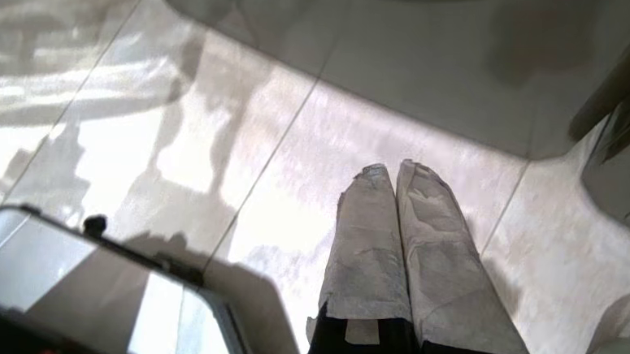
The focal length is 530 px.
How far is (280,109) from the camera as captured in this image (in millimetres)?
793

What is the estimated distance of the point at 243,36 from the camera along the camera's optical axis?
77.5 centimetres

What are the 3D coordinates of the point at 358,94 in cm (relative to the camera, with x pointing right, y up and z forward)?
(6.0, 11.7, 76.0)

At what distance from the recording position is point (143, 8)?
34.16 inches

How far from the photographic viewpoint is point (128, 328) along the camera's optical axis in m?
0.49

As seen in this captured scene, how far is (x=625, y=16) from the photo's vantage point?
0.38 m

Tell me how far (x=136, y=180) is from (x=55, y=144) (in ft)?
0.48

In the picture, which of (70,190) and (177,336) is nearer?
(177,336)

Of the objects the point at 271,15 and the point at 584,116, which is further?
the point at 271,15

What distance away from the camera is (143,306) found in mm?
493

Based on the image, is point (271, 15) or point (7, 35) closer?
point (271, 15)

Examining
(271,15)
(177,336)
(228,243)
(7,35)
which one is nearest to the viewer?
(177,336)

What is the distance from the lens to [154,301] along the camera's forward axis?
493mm

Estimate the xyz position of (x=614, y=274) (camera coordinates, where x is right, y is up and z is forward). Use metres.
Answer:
(0.394, -0.129, 0.665)

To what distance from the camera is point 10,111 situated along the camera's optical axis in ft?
2.82

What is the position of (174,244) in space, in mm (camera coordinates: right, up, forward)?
(-201, -97, 762)

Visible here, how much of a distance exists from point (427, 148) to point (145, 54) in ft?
1.51

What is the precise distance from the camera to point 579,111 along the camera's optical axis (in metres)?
0.53

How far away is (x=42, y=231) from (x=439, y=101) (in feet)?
1.52

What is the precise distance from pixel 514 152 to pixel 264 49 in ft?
1.24

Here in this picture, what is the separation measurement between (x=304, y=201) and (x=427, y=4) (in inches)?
13.87

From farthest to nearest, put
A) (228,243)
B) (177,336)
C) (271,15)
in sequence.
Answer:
(228,243)
(271,15)
(177,336)

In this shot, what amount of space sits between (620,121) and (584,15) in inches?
10.21
